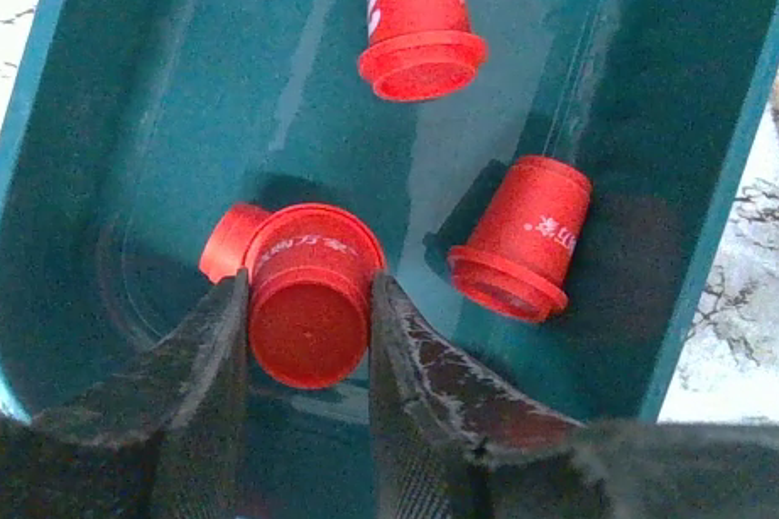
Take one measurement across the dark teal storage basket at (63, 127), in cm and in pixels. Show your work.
Actual size ≈ 17.1 cm
Edges: (9, 110), (761, 112)
Size in pixels = √((761 − 9)² + (112 − 110)²) = 752 px
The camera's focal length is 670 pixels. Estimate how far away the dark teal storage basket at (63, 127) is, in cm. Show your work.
Distance = focal length × actual size / size in pixels = 670 × 17.1 / 752 = 15.2 cm
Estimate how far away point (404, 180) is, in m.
0.21
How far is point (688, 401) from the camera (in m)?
0.23
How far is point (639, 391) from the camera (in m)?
0.16
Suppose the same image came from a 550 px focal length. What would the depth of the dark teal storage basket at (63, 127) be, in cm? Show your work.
Distance = focal length × actual size / size in pixels = 550 × 17.1 / 752 = 12.5 cm
